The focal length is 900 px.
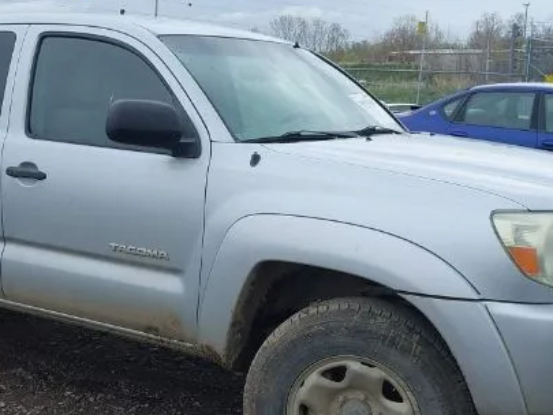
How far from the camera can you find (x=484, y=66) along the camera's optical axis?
24.5m

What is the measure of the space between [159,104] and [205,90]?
0.93 feet

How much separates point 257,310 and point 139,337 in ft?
1.95

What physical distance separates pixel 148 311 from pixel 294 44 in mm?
1889

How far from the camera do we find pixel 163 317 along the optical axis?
3.72 metres

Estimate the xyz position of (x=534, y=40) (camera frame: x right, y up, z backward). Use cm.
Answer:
(618, 400, -2242)

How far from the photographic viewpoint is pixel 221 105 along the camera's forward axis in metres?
3.81

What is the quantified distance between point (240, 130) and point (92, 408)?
1621 millimetres

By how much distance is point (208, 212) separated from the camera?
11.7 ft

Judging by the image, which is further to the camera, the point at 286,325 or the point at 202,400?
the point at 202,400

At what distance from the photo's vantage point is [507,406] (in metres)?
3.06

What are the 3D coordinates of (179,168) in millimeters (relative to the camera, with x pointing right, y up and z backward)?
(-398, 159, -3674)

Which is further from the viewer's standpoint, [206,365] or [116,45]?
[206,365]

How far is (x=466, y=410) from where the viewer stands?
3.16 metres

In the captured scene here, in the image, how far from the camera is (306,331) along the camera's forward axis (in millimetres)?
3341

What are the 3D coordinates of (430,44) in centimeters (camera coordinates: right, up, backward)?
(471, 499, -2837)

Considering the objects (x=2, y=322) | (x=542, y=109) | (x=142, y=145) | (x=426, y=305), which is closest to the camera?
(x=426, y=305)

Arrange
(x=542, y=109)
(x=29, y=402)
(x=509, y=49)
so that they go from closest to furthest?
(x=29, y=402)
(x=542, y=109)
(x=509, y=49)

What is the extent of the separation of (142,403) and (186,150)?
1466 millimetres

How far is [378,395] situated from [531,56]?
814 inches

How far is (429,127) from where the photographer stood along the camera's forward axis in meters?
10.00

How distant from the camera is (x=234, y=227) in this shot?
11.4 feet

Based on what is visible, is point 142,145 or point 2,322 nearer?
point 142,145
